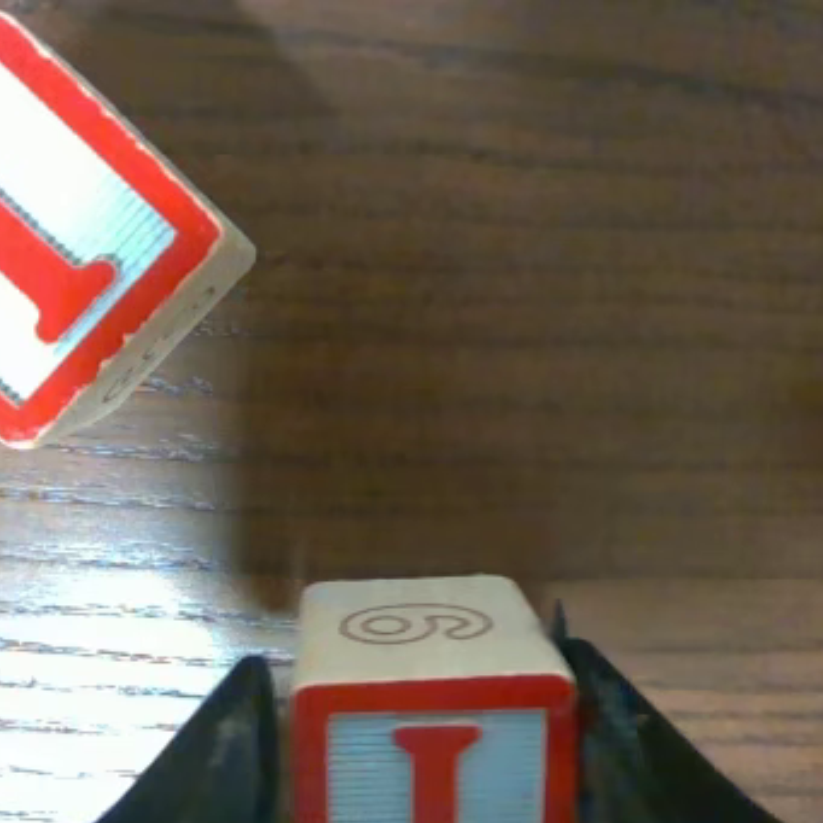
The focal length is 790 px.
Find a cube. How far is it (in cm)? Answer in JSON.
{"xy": [435, 691], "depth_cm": 7.8}
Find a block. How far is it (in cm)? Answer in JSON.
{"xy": [1, 228], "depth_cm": 7.0}
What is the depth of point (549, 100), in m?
0.103
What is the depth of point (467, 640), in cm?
8.7
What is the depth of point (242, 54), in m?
0.099
